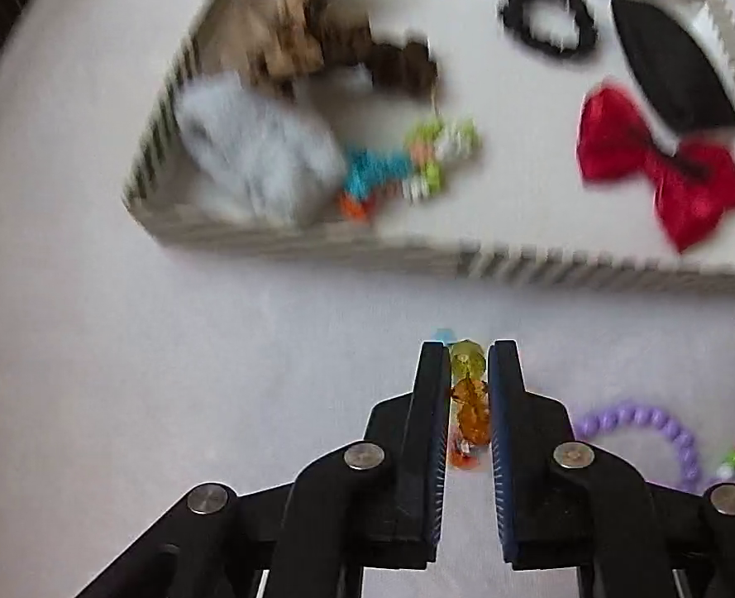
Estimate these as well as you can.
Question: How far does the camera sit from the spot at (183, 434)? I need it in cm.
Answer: Depth: 20.9 cm.

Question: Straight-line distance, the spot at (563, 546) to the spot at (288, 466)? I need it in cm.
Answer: approx 15.6 cm

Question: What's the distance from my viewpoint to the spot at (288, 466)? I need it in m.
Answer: That's 0.205 m.

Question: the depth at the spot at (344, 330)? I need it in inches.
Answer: The camera is 8.7 in from the spot at (344, 330).

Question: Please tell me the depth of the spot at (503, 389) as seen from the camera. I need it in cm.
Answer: It's roughly 9.8 cm from the lens.

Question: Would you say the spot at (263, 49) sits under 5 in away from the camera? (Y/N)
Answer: N

